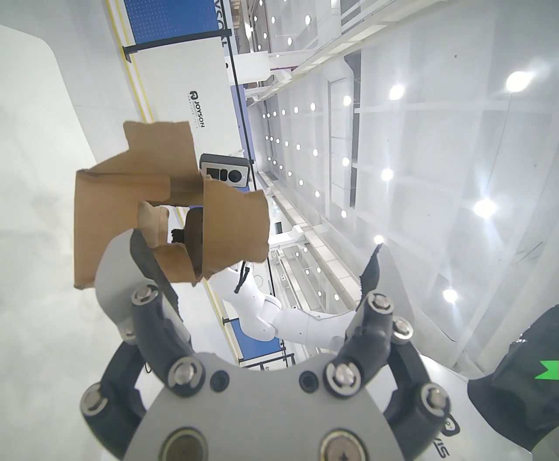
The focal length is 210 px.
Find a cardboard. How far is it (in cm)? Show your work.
Location: (119, 194)
Endpoints: (164, 122), (173, 282)
Size in pixels = √((173 - 164)² + (282 - 122)²) = 160 px
Actual size ≈ 10.3 cm
Distance = focal length × actual size / size in pixels = 210 × 10.3 / 160 = 13.5 cm
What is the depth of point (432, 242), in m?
4.12
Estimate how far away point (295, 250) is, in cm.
751.7
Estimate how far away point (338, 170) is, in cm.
612.1
